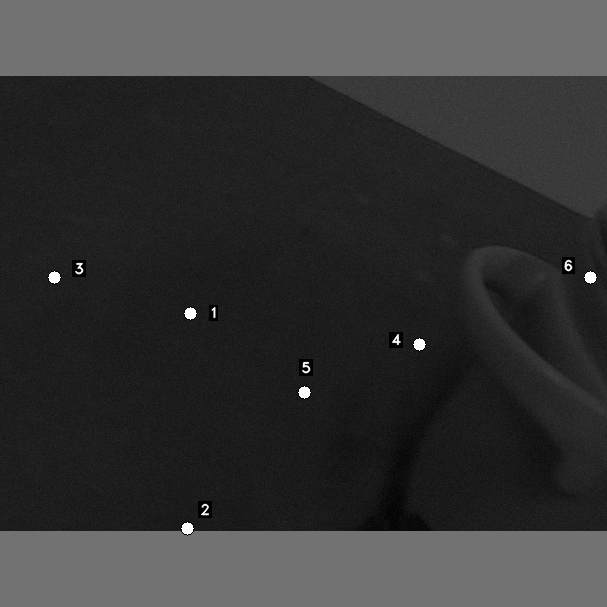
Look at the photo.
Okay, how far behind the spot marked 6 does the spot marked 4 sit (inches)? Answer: Approx. 8.1 inches
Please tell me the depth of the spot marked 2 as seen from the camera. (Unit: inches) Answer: Approx. 10.5 inches
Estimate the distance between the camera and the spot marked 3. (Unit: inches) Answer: Approx. 13.8 inches
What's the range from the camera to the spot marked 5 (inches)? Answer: Approx. 13.8 inches
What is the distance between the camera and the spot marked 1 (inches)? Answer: Approx. 14.4 inches
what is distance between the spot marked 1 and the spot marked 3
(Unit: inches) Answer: Approx. 2.3 inches
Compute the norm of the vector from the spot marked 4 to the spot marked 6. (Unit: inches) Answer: Approx. 8.2 inches
